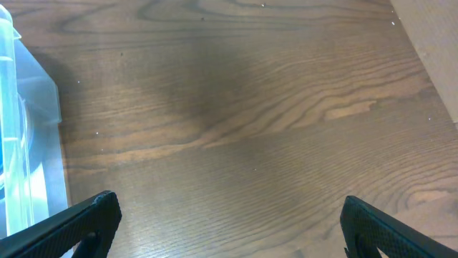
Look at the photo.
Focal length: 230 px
Let me know the depth of the container at pixel (x=21, y=175). [centimetres] Answer: Depth: 19.6 cm.
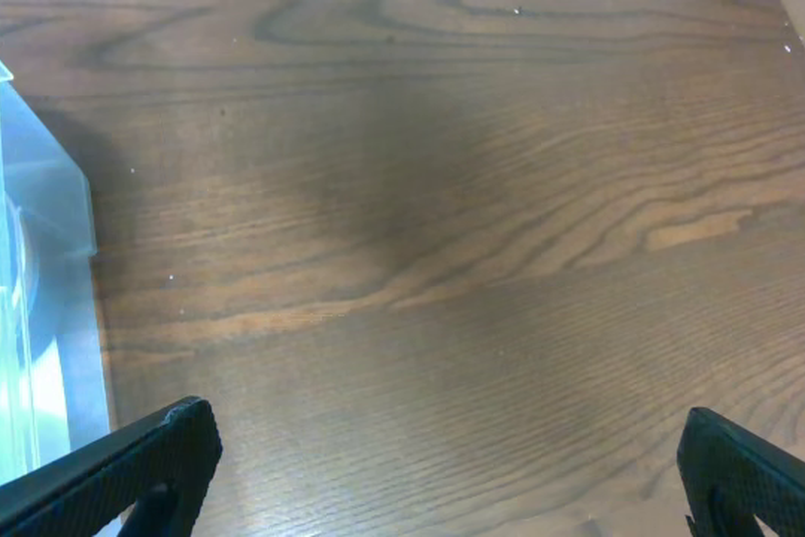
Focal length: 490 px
Let me know the depth of the container at pixel (x=60, y=388). [centimetres] Answer: Depth: 30.5 cm.
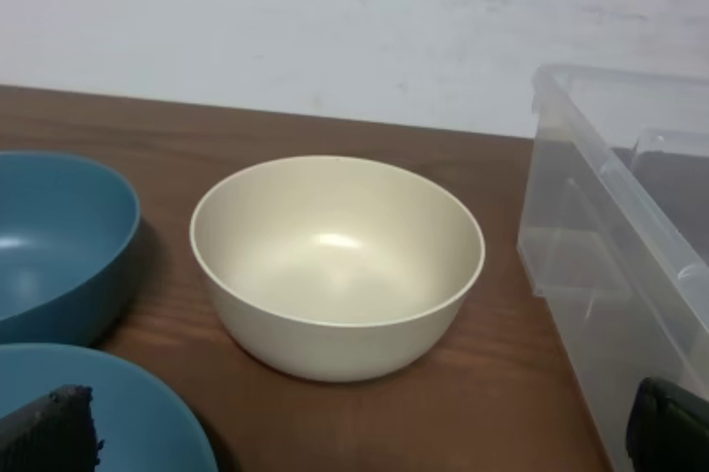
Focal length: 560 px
Let me know the depth of the cream bowl at pixel (x=338, y=245). [centimetres] Answer: Depth: 40.0 cm.
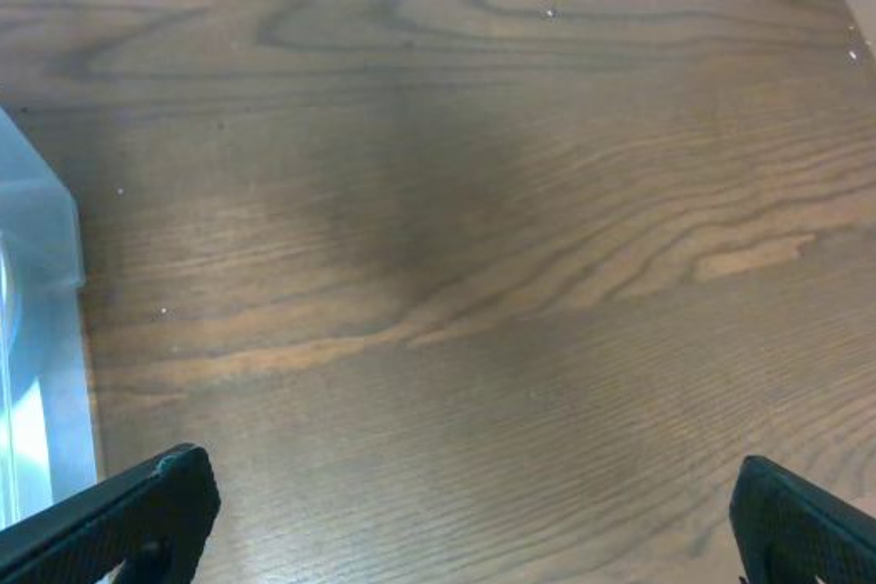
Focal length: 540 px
Let me know the depth of the container at pixel (x=0, y=461). [centimetres] Answer: Depth: 19.4 cm.
